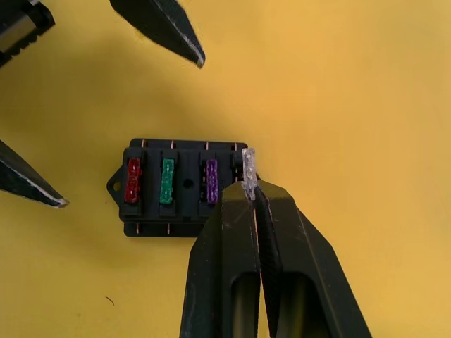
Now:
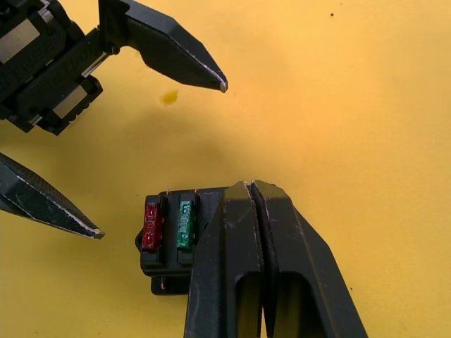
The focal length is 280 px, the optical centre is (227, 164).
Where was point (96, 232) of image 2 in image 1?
[62, 202]
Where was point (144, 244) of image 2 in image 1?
moved
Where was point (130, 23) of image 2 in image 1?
out of view
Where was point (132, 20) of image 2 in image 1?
out of view
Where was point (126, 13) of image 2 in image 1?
out of view
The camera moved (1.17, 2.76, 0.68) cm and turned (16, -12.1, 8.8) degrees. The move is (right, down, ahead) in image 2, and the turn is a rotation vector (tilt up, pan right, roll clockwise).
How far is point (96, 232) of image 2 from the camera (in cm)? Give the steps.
In image 1: (62, 202)
Lens distortion: small
Without the rotation = (62, 202) rotated by (-16, 12.1, -8.8) degrees = (137, 300)
Disparity in y = 300 − 232 = 68 px
Pixels from centre = 300 − 164 = 136 px
Depth = (focal length × move down − pixels from centre × move ahead) / disparity = (280 × 2.76 − 136 × 0.68) / 68 = (772.8 − 92.48) / 68 = 680.32 / 68 = 10.0 cm
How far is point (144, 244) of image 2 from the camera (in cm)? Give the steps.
In image 1: it moved, so can't triangulate
Depth by eye ≈ 11.7 cm
